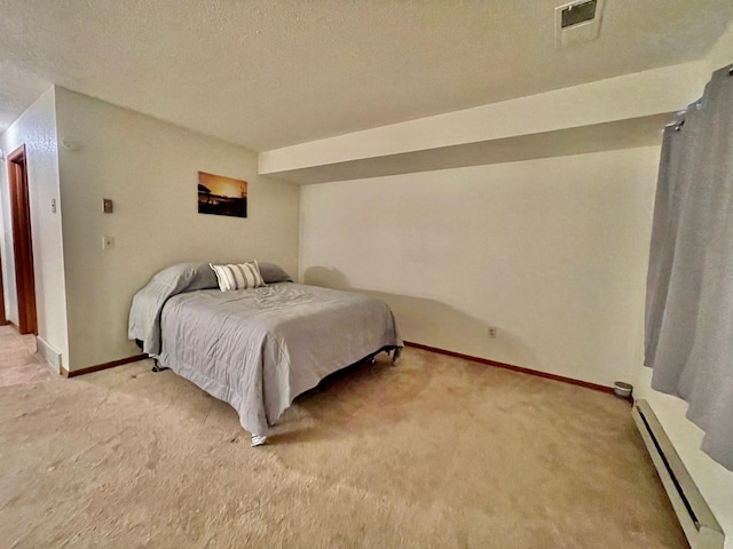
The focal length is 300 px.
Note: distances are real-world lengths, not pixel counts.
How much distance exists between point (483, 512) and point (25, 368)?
3.77m

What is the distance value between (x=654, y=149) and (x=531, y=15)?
179 cm

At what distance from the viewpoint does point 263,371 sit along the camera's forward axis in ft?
6.00

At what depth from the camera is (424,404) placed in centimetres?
233

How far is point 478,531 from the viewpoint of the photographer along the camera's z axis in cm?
130

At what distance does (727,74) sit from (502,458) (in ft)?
6.82

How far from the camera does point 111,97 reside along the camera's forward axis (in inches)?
98.5

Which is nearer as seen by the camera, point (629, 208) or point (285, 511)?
point (285, 511)

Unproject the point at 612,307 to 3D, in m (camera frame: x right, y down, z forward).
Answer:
(2.15, 0.29, 2.62)

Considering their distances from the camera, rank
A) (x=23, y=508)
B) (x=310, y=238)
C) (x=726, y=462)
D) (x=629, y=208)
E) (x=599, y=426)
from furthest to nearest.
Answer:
1. (x=310, y=238)
2. (x=629, y=208)
3. (x=599, y=426)
4. (x=23, y=508)
5. (x=726, y=462)

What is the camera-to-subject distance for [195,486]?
148 centimetres

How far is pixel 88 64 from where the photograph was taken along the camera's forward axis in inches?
79.5

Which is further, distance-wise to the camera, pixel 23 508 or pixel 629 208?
pixel 629 208

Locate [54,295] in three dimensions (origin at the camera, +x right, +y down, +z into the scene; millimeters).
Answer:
(-2784, 189, 2664)

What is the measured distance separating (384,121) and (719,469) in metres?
3.01

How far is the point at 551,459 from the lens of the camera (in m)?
1.77

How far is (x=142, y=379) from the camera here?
2.56 metres

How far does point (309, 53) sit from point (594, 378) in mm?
3428

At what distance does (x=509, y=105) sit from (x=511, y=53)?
590 mm

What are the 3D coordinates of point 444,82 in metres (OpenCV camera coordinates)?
(0.55, -1.34, 2.08)

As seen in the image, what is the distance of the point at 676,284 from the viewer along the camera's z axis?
4.61ft

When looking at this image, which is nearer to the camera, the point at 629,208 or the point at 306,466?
the point at 306,466

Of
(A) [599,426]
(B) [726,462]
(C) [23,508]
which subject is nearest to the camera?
(B) [726,462]
